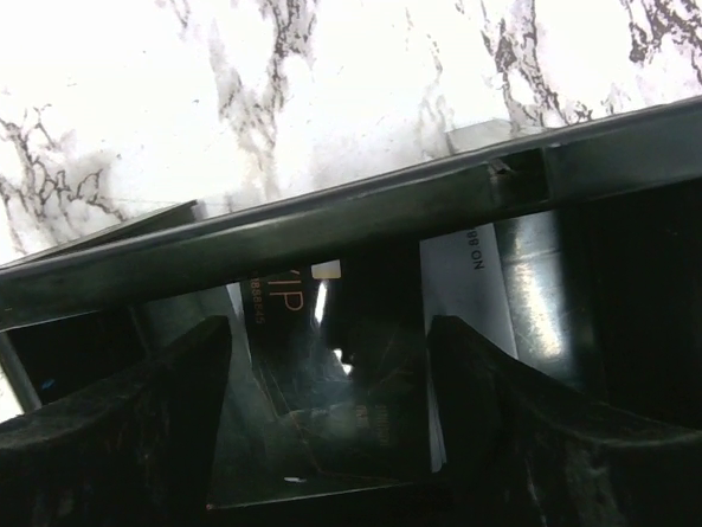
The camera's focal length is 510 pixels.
Estimate depth: the spot at (x=346, y=269).
=> The depth is 5.9 inches.
Estimate depth: the spot at (x=24, y=220).
=> The depth is 6.7 inches.
Estimate depth: the spot at (x=77, y=18).
=> The depth is 5.9 inches.
Estimate depth: the spot at (x=290, y=368).
=> The depth is 6.5 inches.
Estimate depth: the spot at (x=613, y=1).
=> The depth is 5.0 inches.
